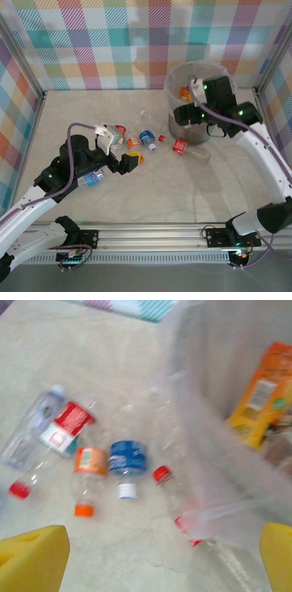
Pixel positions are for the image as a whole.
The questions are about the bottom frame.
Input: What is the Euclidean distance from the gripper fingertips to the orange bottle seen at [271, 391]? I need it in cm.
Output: 25.1 centimetres
